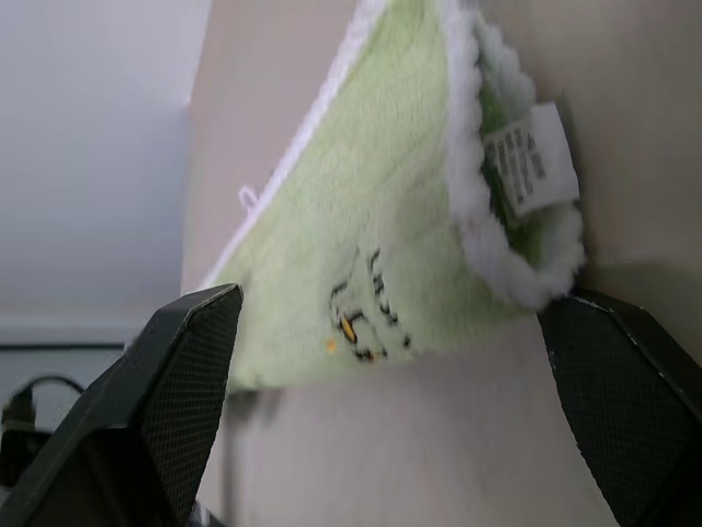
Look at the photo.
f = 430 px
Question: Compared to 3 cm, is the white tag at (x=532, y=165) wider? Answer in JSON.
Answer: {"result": false}

